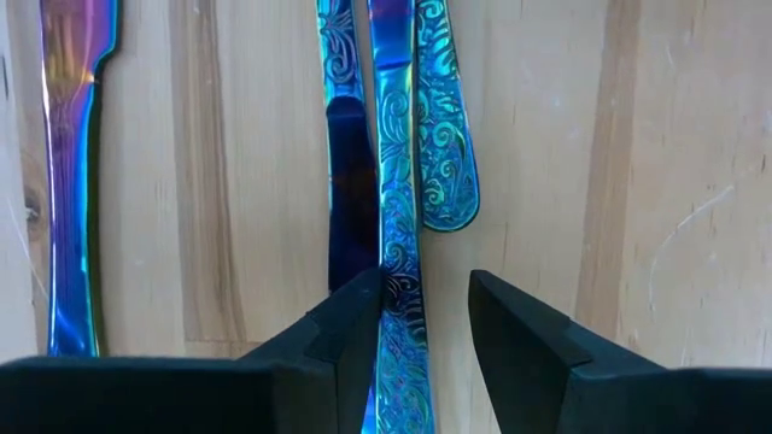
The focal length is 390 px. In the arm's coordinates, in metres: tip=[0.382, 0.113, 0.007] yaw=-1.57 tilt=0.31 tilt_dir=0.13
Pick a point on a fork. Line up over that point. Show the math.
Fork: pixel (74, 181)
Spot straight below the gripper: (425, 289)
Offset right in the image ≈ -0.097 m
Offset up in the image ≈ 0.030 m
Image right, in the arm's axes = (cos(yaw), sin(yaw)) = (cos(-1.57), sin(-1.57)) = (0.001, -1.000)
Image up, in the arm's axes = (-sin(yaw), cos(yaw)) = (1.000, 0.001)
Move = offset right × image right + offset up × image up = -0.097 × (0.001, -1.000) + 0.030 × (1.000, 0.001) = (0.030, 0.097) m
New position = tip + move = (0.382, 0.113) + (0.030, 0.097) = (0.412, 0.210) m
Distance to move = √(0.030² + 0.097²) = 0.102 m
Already lined up (within 0.02 m)? 0.102 ≥ 0.02, so no
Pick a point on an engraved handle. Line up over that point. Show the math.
Engraved handle: pixel (398, 217)
Spot straight below the gripper: (425, 289)
Offset right in the image ≈ -0.008 m
Offset up in the image ≈ 0.020 m
Image right, in the arm's axes = (cos(yaw), sin(yaw)) = (cos(-1.57), sin(-1.57)) = (0.001, -1.000)
Image up, in the arm's axes = (-sin(yaw), cos(yaw)) = (1.000, 0.001)
Move = offset right × image right + offset up × image up = -0.008 × (0.001, -1.000) + 0.020 × (1.000, 0.001) = (0.020, 0.008) m
New position = tip + move = (0.382, 0.113) + (0.020, 0.008) = (0.402, 0.121) m
Distance to move = √(0.020² + 0.008²) = 0.022 m
Already lined up (within 0.02 m)? 0.022 ≥ 0.02, so no
